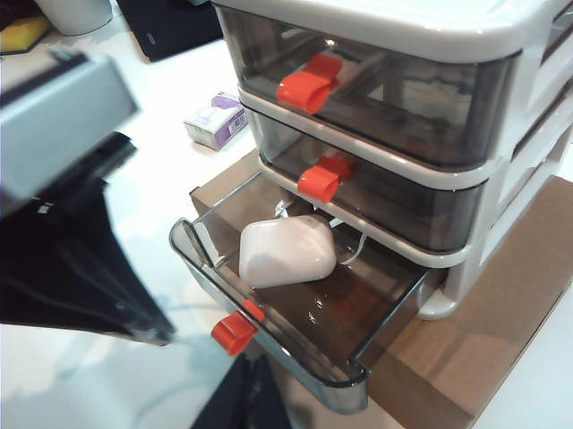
Would a move to the left bring the gripper in line with the drawer near (327, 328)?
1: No
2: Yes
Answer: 1
Let me know the depth of the drawer near (327, 328).
1: 14.6 inches
2: 8.9 inches
Answer: 2
